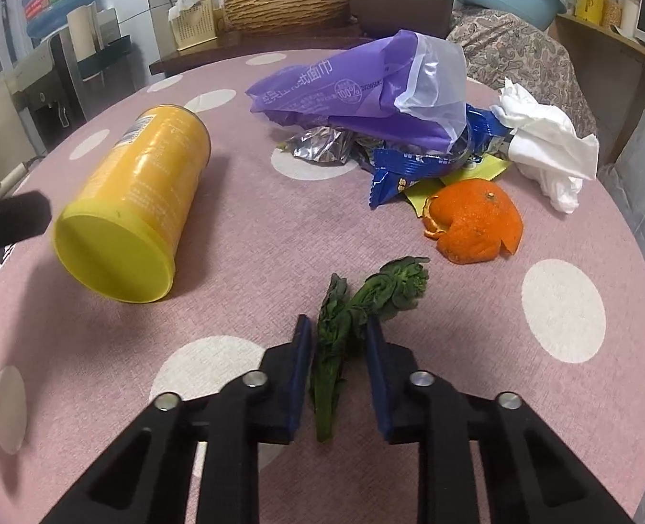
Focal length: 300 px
- I want to know how far the pink dotted tablecloth at (480, 330) is from the camera.
[A] 18.3 centimeters
[B] 40.0 centimeters
[C] 12.4 centimeters
[D] 27.1 centimeters
- C
- I want to know how far pixel (95, 206) is from the camera.
[A] 14.4 centimeters
[B] 9.3 centimeters
[C] 22.5 centimeters
- B
- I want to know how far the blue wrapper at (403, 169) is from the camera.
[A] 21.7 centimeters
[B] 15.3 centimeters
- B
- I want to know how far the purple plastic bag at (361, 88) is from the camera.
[A] 19.3 centimeters
[B] 29.6 centimeters
[C] 12.6 centimeters
- C
- I want to know how far the green vegetable stalk at (336, 341) is from the camera.
[A] 11.5 centimeters
[B] 7.2 centimeters
[C] 18.6 centimeters
- A
- I want to know how far pixel (93, 303) is from the camera.
[A] 8.9 centimeters
[B] 14.3 centimeters
- B
